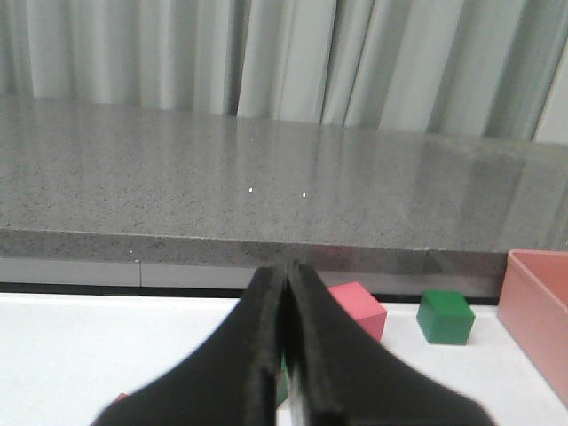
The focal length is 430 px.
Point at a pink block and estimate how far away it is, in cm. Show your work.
Location: (358, 302)
Edge pixels: (341, 285), (383, 327)
Apparent size = √((383 − 341)² + (327 − 285)²) = 59 px
Real size ≈ 7.0 cm
Distance = focal length × real size / apparent size = 430 × 7.0 / 59 = 51.0 cm
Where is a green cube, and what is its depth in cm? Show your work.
Location: (445, 317)
Edge pixels: (417, 315), (474, 319)
Apparent size = √((474 − 417)² + (319 − 315)²) = 57 px
Real size ≈ 7.1 cm
Distance = focal length × real size / apparent size = 430 × 7.1 / 57 = 53.6 cm
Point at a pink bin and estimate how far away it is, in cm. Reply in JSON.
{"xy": [533, 302], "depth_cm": 52.4}
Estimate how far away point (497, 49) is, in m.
1.126
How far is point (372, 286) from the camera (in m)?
0.597
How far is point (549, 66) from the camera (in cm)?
114.2
